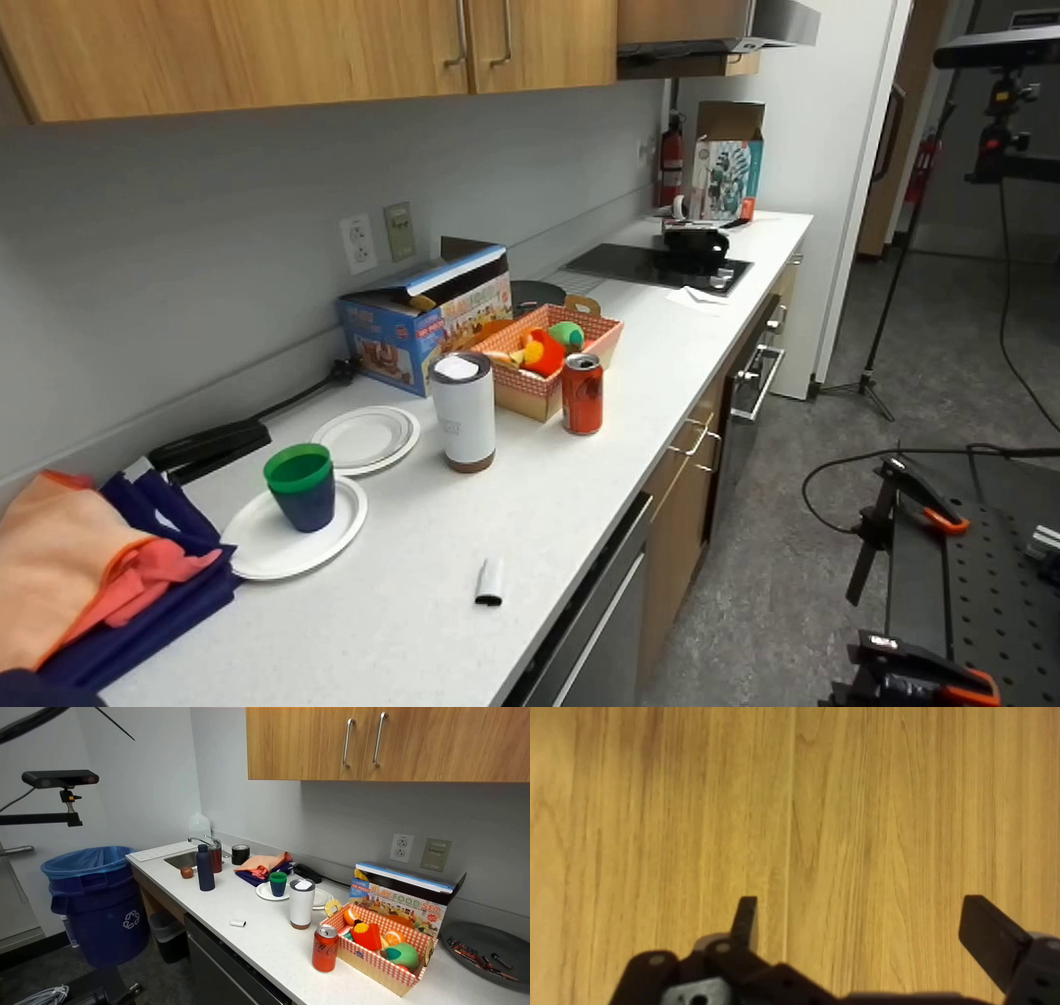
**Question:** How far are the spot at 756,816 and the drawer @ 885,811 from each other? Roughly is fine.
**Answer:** About 105 mm.

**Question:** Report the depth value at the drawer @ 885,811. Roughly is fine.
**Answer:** About 284 mm.

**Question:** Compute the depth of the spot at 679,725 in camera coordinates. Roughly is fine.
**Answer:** About 212 mm.

